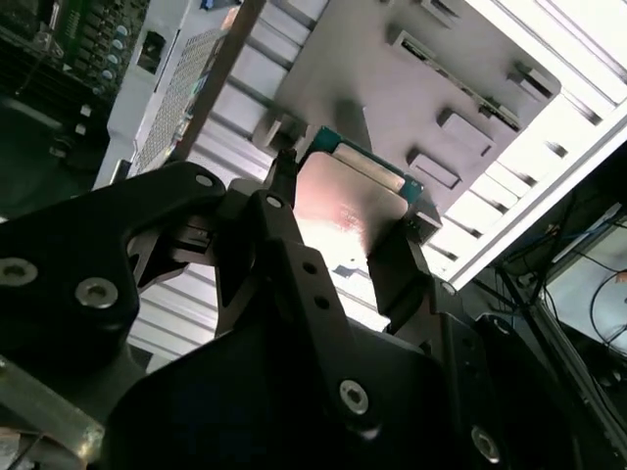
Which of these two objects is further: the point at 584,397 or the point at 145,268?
the point at 584,397

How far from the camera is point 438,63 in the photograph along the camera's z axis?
327 millimetres

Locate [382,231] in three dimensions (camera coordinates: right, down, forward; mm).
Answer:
(27, -1, 148)

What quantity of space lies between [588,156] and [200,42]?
38.7cm

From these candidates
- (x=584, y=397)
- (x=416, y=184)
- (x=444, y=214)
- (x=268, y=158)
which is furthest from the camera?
(x=584, y=397)

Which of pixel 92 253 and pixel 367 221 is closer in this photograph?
pixel 92 253

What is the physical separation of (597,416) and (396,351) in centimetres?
130.7

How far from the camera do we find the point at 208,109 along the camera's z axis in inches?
14.22

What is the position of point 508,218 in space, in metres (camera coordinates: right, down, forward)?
(0.222, -0.016, 0.436)

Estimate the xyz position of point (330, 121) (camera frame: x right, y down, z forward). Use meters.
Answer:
(0.018, -0.108, 0.376)

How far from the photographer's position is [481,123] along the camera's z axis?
0.37 meters

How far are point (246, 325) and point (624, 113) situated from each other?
0.45 metres

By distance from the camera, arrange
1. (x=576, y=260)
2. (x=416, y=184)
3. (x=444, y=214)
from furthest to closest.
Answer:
(x=576, y=260), (x=444, y=214), (x=416, y=184)

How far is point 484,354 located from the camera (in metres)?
0.09

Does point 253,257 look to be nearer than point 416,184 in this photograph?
Yes

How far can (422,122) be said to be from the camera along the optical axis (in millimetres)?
373

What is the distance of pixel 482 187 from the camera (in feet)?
1.37

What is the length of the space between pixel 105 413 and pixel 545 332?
130.1cm

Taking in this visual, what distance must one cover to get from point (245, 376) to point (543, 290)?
4.427ft

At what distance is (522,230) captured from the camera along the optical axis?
443 mm

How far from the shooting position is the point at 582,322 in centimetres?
149.6

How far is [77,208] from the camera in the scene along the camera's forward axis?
7.8 cm

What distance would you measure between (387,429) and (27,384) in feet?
0.18
